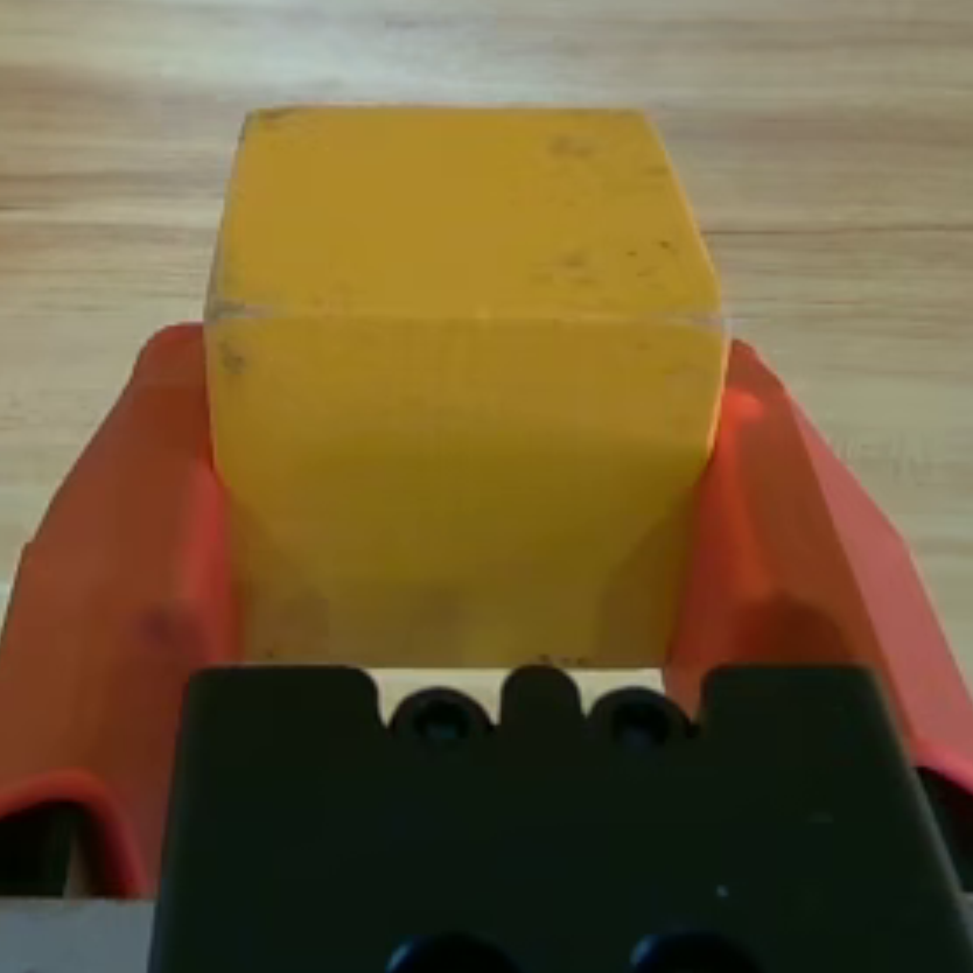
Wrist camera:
the yellow cube aperture needed: 4 centimeters
the yellow cube range from camera: 11 centimeters
